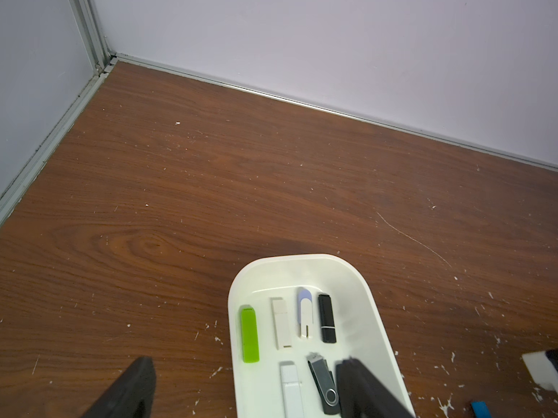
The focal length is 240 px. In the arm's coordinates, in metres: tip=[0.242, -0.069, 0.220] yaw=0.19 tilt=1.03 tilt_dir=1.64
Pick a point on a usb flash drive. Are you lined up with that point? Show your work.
Usb flash drive: at (304, 312)
Where the gripper would land if lowered vertically: (211, 373)
Error right in the image ~ 0.114 m
Error up in the image ~ 0.063 m
Image right, in the arm's axes = (cos(yaw), sin(yaw)) = (cos(0.19), sin(0.19)) = (0.982, 0.189)
Image up, in the arm's axes = (-sin(yaw), cos(yaw)) = (-0.189, 0.982)
Move = error right * image right + error up * image up = 0.114 * (0.982, 0.189) + 0.063 * (-0.189, 0.982) = (0.100, 0.083) m
Goal = tip + move = (0.242, -0.069) + (0.100, 0.083) = (0.342, 0.014) m
Length of the move = sqrt(0.100**2 + 0.083**2) = 0.130 m
Lined up (within 0.02 m)? 0.130 >= 0.02, so no
